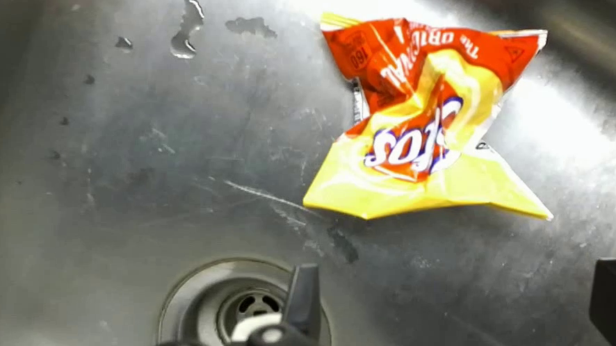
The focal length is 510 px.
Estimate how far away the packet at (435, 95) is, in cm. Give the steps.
True size ≈ 8.9 cm
Edges: (427, 208), (441, 28)
Apparent size = √((441 - 427)² + (208 - 28)²) = 181 px
Distance from the camera = focal length · true size / apparent size = 510 · 8.9 / 181 = 25.1 cm
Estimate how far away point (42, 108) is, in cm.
29.6
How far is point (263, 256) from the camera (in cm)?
32.6
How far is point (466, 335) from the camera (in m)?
0.333
